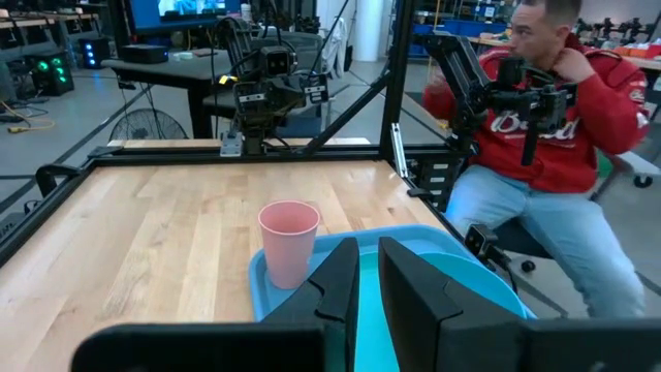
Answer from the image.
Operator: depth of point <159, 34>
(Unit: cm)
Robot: 116.8 centimetres
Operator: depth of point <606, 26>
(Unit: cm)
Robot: 308.8 centimetres
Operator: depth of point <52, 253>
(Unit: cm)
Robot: 49.9 centimetres
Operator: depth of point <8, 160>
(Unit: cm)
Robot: 243.2 centimetres
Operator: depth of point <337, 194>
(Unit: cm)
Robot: 72.4 centimetres
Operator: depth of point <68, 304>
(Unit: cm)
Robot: 42.0 centimetres
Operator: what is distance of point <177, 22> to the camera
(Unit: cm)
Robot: 120.9 centimetres
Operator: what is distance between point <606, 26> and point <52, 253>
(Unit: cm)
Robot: 426.6 centimetres
